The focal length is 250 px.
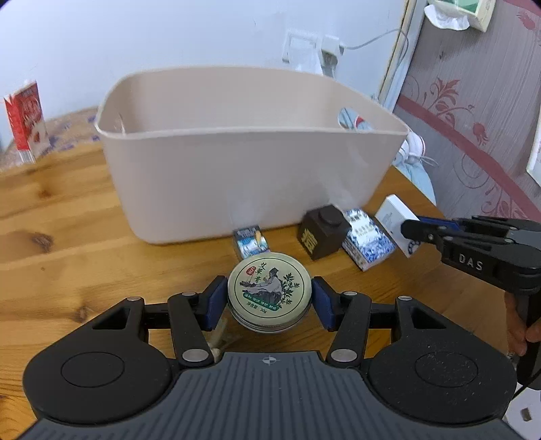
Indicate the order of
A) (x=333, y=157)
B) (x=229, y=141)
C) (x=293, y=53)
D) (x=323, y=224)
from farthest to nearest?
(x=293, y=53) → (x=323, y=224) → (x=333, y=157) → (x=229, y=141)

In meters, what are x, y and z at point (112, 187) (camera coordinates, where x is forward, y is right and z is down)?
(0.263, -0.193, -0.042)

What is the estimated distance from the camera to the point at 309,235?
0.233m

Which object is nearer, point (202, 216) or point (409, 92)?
point (202, 216)

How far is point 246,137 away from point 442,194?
0.737 metres

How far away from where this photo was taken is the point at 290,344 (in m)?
0.177

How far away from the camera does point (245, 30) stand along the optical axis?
18.41 inches

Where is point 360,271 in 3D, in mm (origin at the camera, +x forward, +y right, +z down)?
(238, 90, 50)

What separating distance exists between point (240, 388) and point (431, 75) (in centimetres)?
87.0

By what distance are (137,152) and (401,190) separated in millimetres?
372

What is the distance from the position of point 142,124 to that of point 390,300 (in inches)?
14.11

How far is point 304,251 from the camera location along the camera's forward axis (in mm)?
244

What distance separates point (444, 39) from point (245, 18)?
584 mm

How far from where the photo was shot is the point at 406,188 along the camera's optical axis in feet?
1.217

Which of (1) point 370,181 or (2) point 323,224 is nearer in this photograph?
(2) point 323,224

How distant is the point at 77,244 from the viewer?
199mm

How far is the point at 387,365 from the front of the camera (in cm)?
5.2

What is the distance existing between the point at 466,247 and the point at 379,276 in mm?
115

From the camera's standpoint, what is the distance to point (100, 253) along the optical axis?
19.9cm

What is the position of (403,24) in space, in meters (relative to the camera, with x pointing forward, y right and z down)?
(0.543, 0.438, -0.644)

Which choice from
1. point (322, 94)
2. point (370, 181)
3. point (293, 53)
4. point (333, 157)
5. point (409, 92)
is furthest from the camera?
point (409, 92)

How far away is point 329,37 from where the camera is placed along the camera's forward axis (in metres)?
0.520

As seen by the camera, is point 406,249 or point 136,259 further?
point 406,249
